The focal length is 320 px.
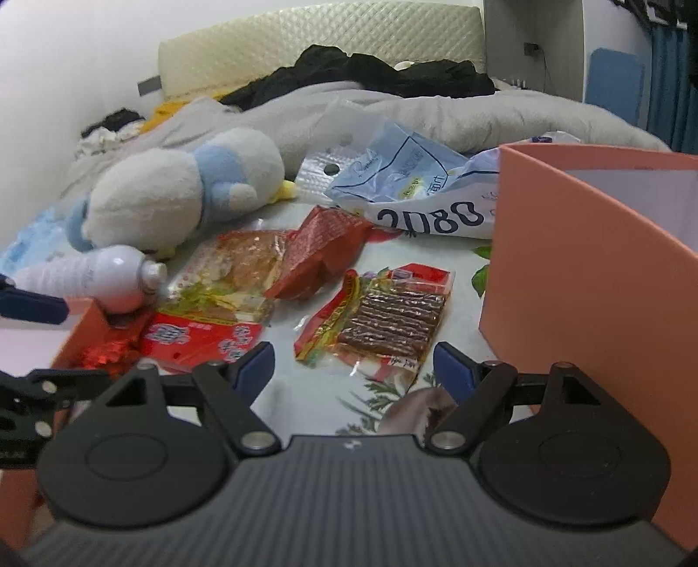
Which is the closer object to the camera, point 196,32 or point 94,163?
point 94,163

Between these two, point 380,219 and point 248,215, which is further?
point 248,215

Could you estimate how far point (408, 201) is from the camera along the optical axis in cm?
28.9

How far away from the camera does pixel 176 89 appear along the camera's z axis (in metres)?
1.400

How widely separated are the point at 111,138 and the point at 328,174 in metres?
1.583

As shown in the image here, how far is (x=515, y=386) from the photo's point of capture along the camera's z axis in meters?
0.084

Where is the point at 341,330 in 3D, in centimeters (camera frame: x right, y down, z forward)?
(-0.8, 3.9, 21.4)

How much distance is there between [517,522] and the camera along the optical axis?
1.32 inches

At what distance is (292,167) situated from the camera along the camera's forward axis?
40.3cm

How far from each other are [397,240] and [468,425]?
250mm

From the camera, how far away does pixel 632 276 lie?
75 mm

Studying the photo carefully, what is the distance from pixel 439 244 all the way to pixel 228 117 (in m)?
0.630

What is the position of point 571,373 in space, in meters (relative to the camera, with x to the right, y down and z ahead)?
(0.063, 0.030, 0.076)

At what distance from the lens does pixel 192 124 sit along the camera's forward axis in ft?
2.209

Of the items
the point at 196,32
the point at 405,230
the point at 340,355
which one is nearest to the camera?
the point at 340,355

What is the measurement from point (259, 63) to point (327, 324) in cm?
169.7

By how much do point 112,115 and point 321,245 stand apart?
200.6cm

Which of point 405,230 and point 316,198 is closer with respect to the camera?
point 405,230

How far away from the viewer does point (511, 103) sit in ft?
1.688

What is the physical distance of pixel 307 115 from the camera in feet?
1.451

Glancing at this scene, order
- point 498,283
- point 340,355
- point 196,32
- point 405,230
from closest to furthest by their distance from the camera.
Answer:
1. point 498,283
2. point 340,355
3. point 405,230
4. point 196,32

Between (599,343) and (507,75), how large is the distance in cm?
205.7

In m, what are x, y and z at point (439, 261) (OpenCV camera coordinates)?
(0.073, -0.008, 0.274)
